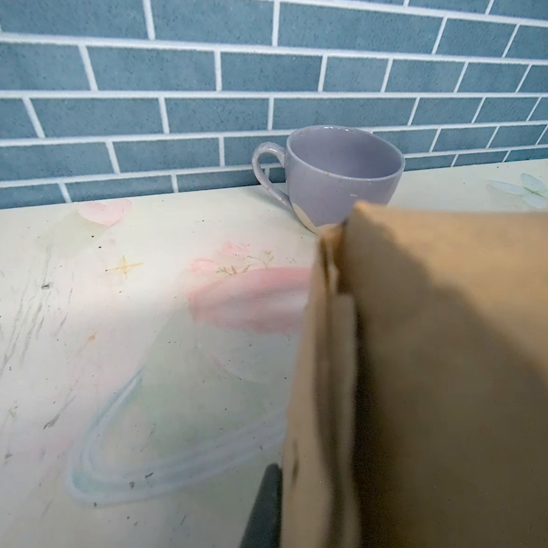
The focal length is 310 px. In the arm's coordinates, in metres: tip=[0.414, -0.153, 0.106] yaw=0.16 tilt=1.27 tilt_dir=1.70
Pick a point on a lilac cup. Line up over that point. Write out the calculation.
Lilac cup: pixel (350, 158)
Going straight down, the gripper lands at: (262, 547)
Error right in the image ≈ 0.083 m
Error up in the image ≈ 0.333 m
Image right, in the arm's axes = (cos(yaw), sin(yaw)) = (cos(0.16), sin(0.16)) = (0.987, 0.159)
Image up, in the arm's axes = (-sin(yaw), cos(yaw)) = (-0.159, 0.987)
Move = error right × image right + error up × image up = 0.083 × (0.987, 0.159) + 0.333 × (-0.159, 0.987) = (0.029, 0.342) m
New position = tip + move = (0.414, -0.153) + (0.029, 0.342) = (0.443, 0.189) m
Distance to move = √(0.029² + 0.342²) = 0.343 m
Lined up before the move (within 0.02 m)? 0.343 ≥ 0.02, so no
